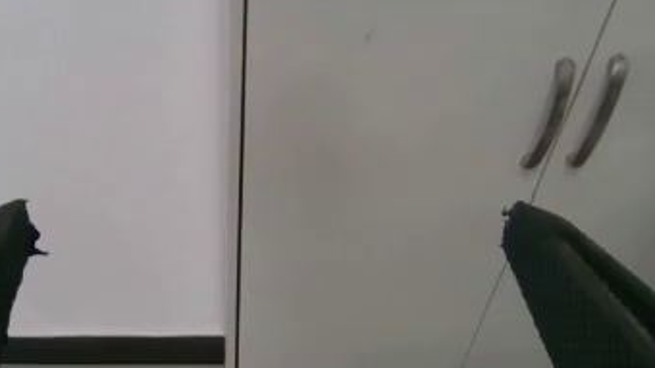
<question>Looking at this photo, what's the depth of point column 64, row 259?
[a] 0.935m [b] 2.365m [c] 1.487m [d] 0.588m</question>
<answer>[a] 0.935m</answer>
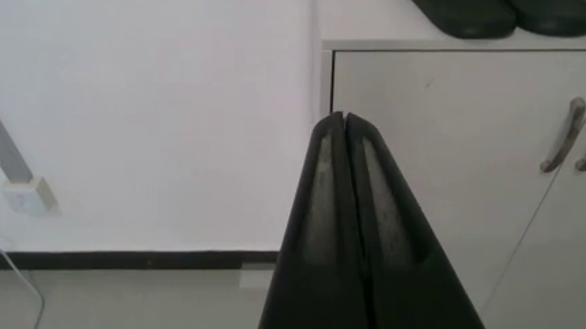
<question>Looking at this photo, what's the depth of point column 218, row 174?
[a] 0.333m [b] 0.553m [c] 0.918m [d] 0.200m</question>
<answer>[c] 0.918m</answer>
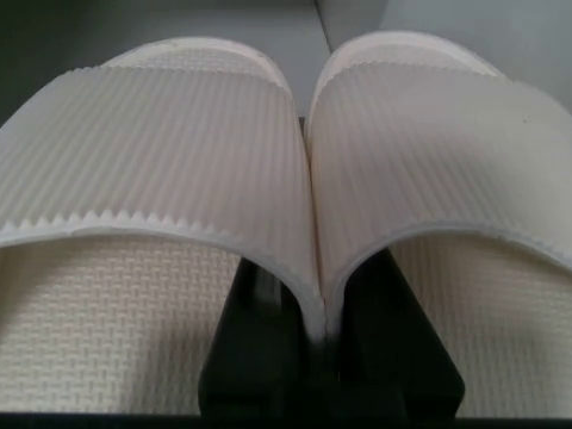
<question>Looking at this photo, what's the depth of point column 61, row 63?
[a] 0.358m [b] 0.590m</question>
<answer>[a] 0.358m</answer>
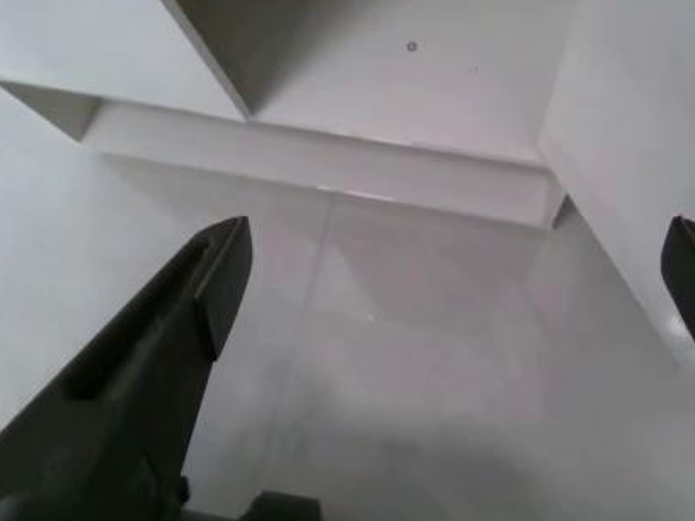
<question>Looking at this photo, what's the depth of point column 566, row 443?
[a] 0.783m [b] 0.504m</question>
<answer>[b] 0.504m</answer>
